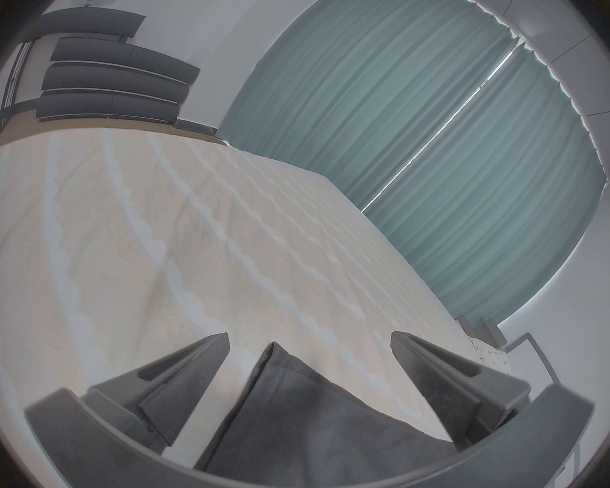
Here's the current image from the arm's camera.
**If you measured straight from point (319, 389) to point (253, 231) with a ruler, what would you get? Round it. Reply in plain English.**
Point (319, 389) and point (253, 231) sit about 18 cm from each other.

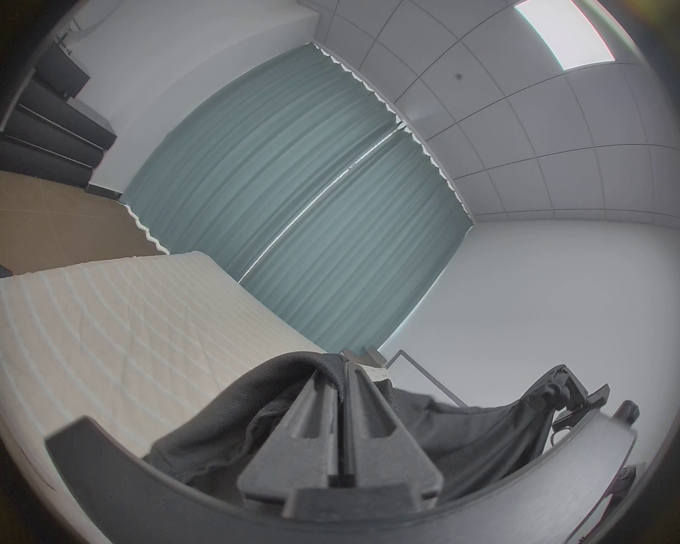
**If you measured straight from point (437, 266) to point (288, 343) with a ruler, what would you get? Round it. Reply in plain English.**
Point (437, 266) and point (288, 343) sit about 197 cm from each other.

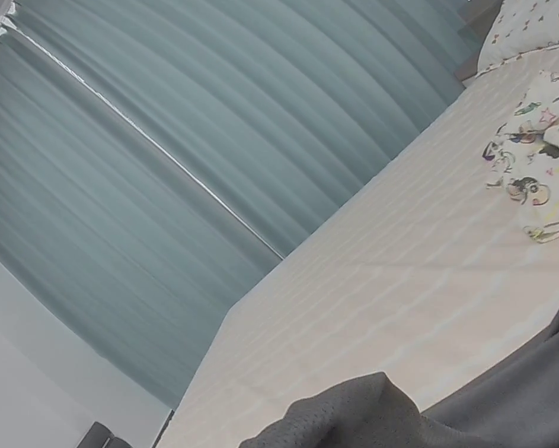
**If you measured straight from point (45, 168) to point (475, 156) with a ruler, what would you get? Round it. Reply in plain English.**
Point (45, 168) and point (475, 156) sit about 227 cm from each other.

